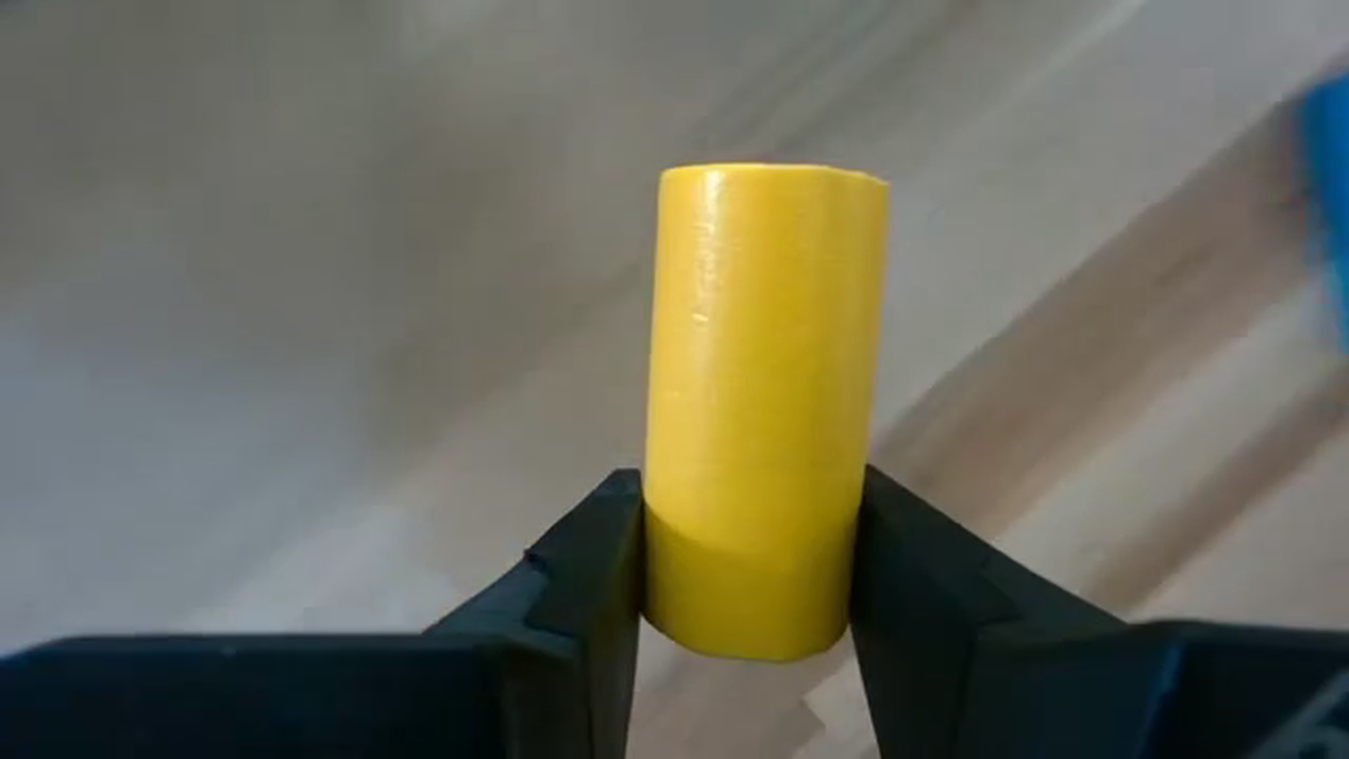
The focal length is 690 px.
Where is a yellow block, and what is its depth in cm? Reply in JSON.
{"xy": [770, 239], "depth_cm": 7.9}
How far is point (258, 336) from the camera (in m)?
0.151
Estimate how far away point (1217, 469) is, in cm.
19.1
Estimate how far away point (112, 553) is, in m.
0.150
